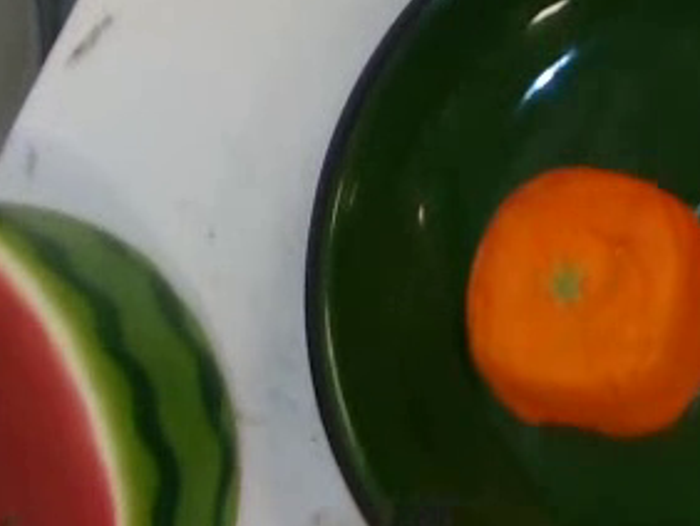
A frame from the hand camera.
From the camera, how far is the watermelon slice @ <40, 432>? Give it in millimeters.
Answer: 376 millimeters
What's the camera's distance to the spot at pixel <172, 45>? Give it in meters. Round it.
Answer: 0.44 meters
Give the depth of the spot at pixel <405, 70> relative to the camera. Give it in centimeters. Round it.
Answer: 39 centimeters
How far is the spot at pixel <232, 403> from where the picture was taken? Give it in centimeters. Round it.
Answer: 41 centimeters
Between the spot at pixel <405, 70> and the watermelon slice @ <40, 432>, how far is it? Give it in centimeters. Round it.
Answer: 13 centimeters
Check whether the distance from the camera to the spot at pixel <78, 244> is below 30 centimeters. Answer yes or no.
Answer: No
